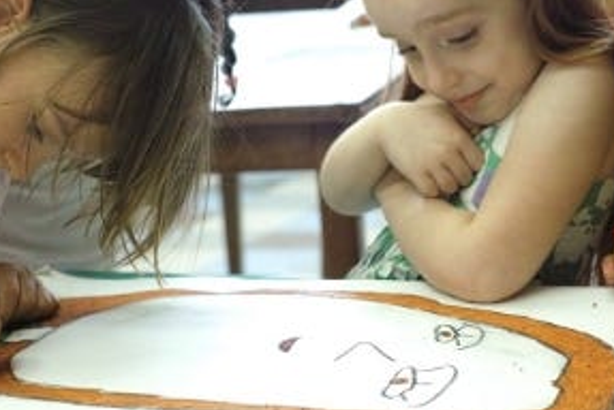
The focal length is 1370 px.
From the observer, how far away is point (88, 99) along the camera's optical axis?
3.46 feet

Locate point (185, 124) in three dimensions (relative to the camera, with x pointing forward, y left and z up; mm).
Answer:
(1124, 100, 66)

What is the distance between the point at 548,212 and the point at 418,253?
0.40 ft

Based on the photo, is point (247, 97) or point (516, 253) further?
point (247, 97)

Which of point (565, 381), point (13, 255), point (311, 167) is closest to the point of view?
point (565, 381)

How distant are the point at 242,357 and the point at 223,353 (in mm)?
21

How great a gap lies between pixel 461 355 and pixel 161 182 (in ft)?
0.97

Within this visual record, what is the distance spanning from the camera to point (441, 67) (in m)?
1.22

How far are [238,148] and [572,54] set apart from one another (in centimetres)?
91

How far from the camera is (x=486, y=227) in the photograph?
1.13 meters

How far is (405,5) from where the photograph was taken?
3.93 ft

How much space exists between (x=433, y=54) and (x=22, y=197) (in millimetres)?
655

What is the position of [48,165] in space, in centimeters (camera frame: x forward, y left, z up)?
(122, 23, 4)

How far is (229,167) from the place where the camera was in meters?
2.09

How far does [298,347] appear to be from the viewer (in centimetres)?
103

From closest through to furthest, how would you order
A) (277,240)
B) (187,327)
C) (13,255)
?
(187,327) < (13,255) < (277,240)

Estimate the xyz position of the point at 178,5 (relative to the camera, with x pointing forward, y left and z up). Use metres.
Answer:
(1.10, 0.10, 0.16)

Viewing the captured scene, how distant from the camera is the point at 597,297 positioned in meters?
1.11

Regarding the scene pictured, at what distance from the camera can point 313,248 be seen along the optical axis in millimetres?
3944

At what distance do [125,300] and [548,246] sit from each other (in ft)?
1.22

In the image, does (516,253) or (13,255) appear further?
(13,255)

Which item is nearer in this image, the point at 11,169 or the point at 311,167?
the point at 11,169

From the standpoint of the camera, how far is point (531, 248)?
1.13 m
